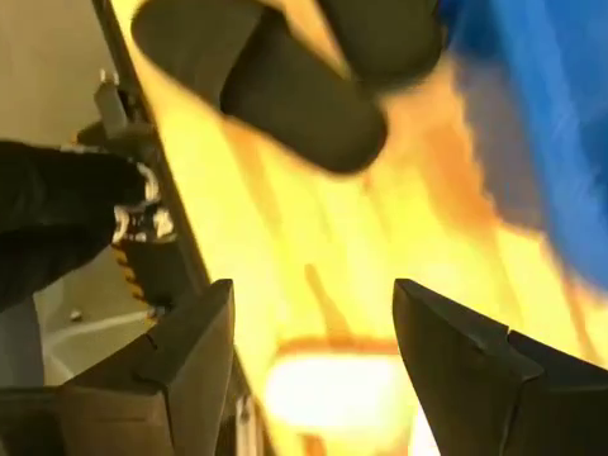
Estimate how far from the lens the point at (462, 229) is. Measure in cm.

37.6

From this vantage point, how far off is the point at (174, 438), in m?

0.060

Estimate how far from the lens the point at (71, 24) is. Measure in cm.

127.3

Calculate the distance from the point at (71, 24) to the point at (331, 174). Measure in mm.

1327

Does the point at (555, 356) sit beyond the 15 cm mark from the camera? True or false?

False.

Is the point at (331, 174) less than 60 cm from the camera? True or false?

True.

